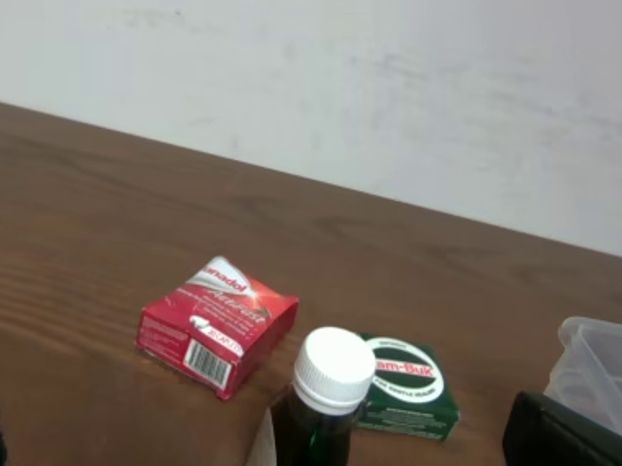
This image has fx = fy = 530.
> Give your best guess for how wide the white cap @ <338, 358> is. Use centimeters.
2.9 cm
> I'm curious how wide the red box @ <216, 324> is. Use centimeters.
7.3 cm
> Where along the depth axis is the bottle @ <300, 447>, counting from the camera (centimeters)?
21.4 cm
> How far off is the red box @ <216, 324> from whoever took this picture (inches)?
12.5 in
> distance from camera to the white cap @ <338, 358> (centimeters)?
20.4 cm
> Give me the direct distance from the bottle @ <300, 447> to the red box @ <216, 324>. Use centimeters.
11.6 cm
